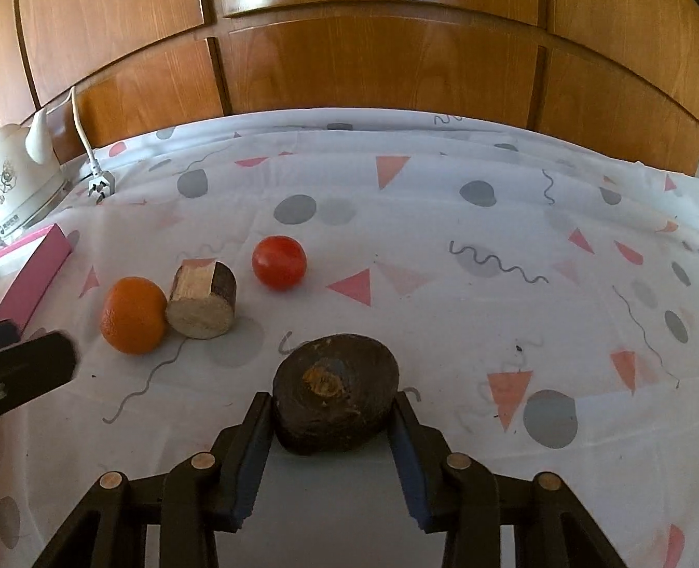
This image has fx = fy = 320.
Question: Determine whether the dark brown fruit at (337, 394) or the patterned tablecloth at (440, 244) is closer to the camera.
A: the dark brown fruit
B: the patterned tablecloth
Answer: A: the dark brown fruit

Question: Give the depth of the point at (504, 243) relative to the camera.
A: 5 inches
B: 8 inches
C: 13 inches
D: 21 inches
Answer: B: 8 inches

Question: Please identify which of the point at (458, 432) and the point at (209, 141) is nearest the camera.
A: the point at (458, 432)
B: the point at (209, 141)
Answer: A: the point at (458, 432)

Question: Guess how far the point at (281, 347) is from the lens.
A: 9 inches
B: 6 inches
C: 4 inches
Answer: B: 6 inches

Question: I need the depth offset of the point at (438, 132) relative to the point at (451, 506), please.
A: 11 inches
B: 20 inches
C: 38 inches
D: 73 inches
Answer: A: 11 inches

Question: Work out how far the point at (156, 367) is from the camera's viewpoint.
A: 10 inches
B: 5 inches
Answer: B: 5 inches

Question: Compute the norm of the vector from the patterned tablecloth at (440, 244) to the point at (504, 243).
A: 2 inches
B: 1 inch
C: 8 inches
D: 4 inches
Answer: A: 2 inches

